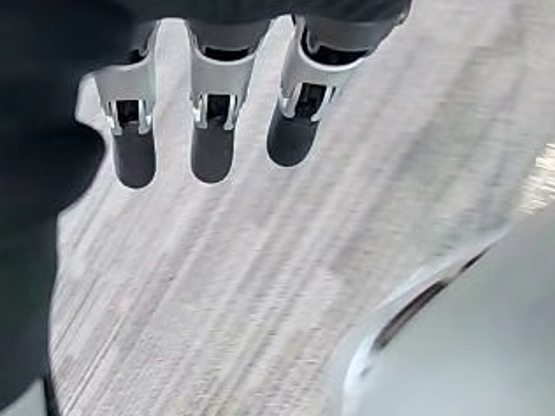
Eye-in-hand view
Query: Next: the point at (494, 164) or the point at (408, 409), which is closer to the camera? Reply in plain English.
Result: The nearer to the camera, of the point at (494, 164) and the point at (408, 409), is the point at (408, 409).
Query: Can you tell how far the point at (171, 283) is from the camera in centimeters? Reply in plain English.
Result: The range from the camera to the point at (171, 283) is 66.4 centimeters.
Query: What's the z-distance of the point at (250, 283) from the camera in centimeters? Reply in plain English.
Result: Looking through the camera, the point at (250, 283) is about 63.0 centimeters away.
